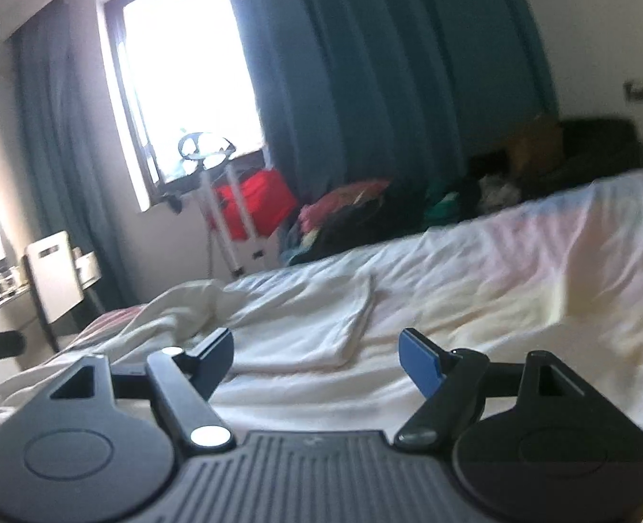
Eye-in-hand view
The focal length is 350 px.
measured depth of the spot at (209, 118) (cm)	194
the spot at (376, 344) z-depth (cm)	44
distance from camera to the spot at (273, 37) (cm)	160
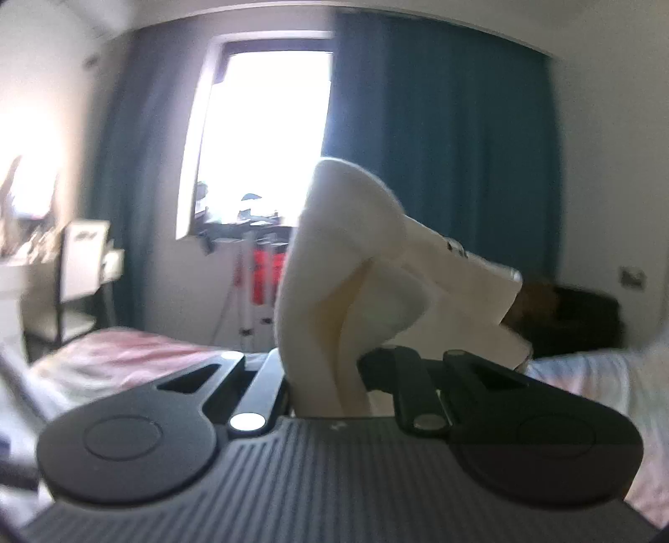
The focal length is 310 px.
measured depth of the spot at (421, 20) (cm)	168
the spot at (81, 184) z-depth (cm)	190
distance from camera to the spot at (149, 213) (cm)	200
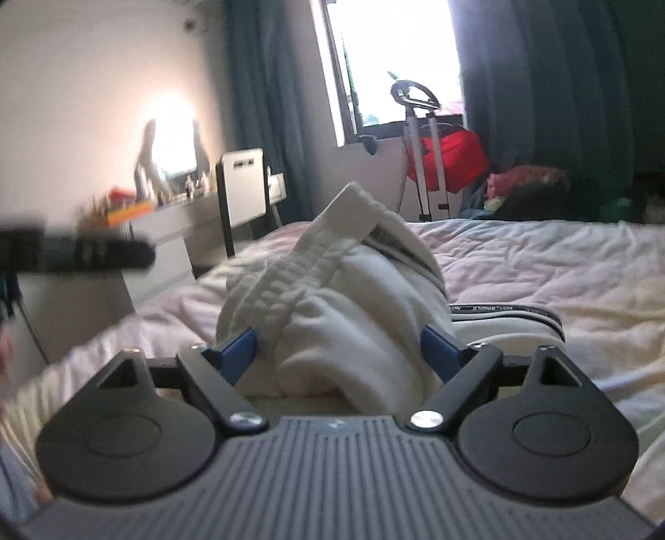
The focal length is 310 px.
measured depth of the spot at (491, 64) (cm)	127
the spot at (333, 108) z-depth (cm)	207
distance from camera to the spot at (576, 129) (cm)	114
